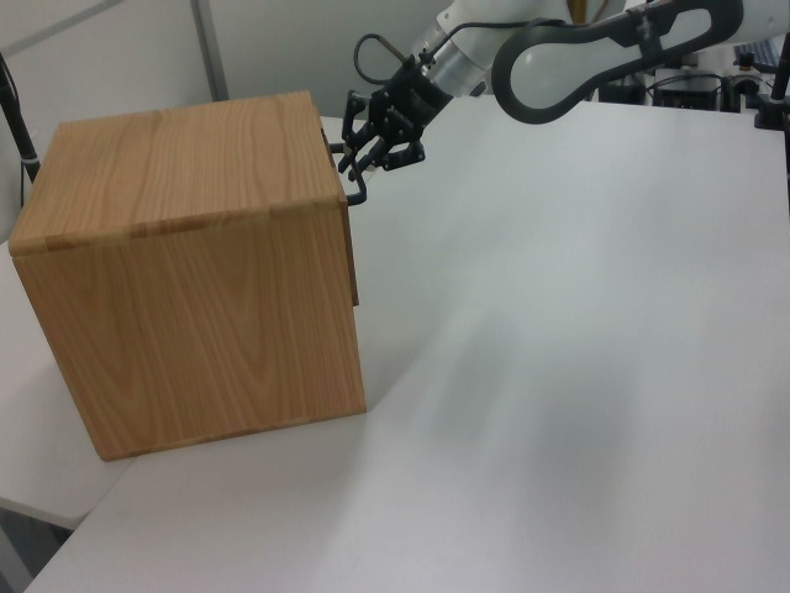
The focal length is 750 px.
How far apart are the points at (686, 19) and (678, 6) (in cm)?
1.5
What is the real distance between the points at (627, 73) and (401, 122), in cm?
29.5
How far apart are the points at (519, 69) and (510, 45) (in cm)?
3.3
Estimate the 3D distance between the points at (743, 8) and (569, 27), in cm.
18.5
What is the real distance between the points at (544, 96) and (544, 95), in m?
0.001
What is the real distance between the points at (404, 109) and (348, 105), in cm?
7.3
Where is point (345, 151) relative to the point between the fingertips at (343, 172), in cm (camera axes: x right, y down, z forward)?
0.3, -2.4, -2.4
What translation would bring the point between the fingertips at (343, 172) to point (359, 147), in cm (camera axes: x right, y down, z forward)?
2.4, -2.6, -3.6
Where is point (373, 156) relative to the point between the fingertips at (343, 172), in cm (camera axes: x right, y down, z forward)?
4.1, -1.7, -2.8
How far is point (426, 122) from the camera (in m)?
0.952
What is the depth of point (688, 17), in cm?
76.5
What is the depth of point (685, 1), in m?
0.763
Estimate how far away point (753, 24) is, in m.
0.787
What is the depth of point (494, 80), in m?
0.826
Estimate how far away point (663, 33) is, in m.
0.771
